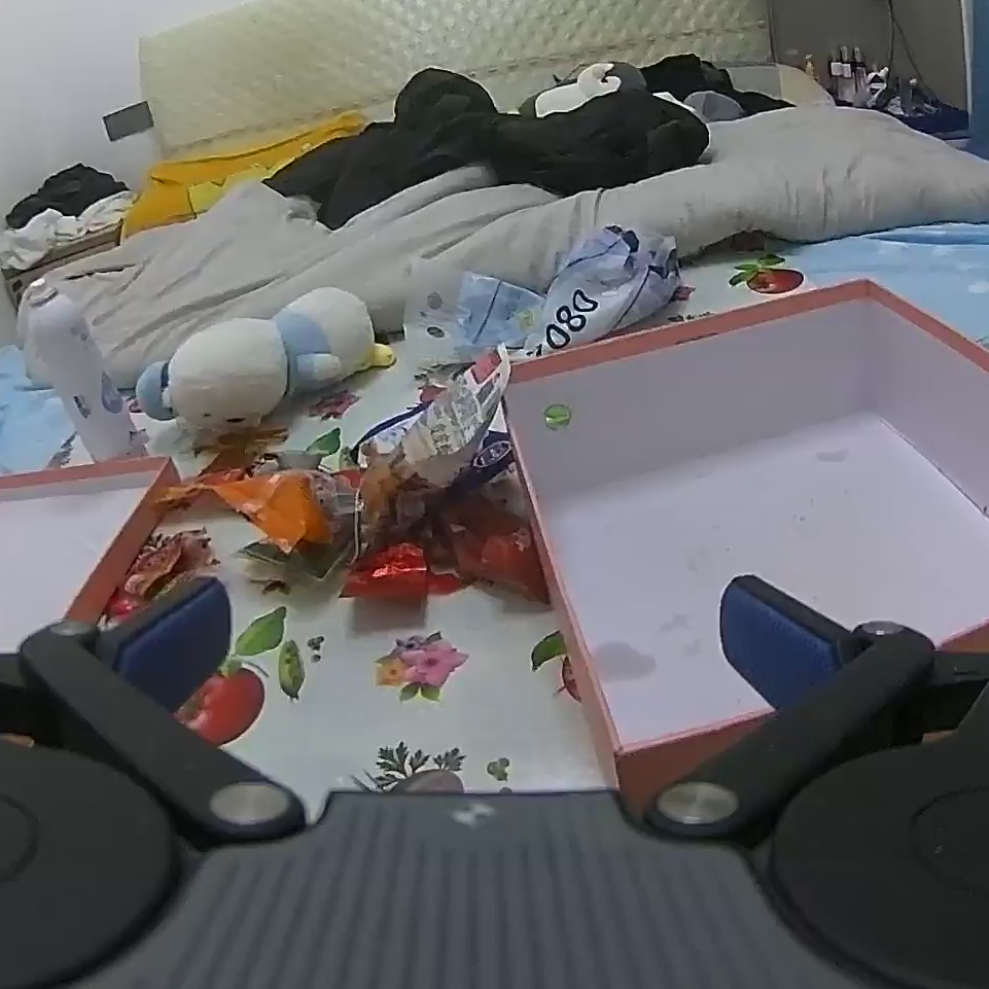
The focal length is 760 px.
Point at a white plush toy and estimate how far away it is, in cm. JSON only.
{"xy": [233, 371], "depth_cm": 72.8}
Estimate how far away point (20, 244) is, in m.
1.862
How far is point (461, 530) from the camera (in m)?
0.547
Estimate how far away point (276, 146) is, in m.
2.011
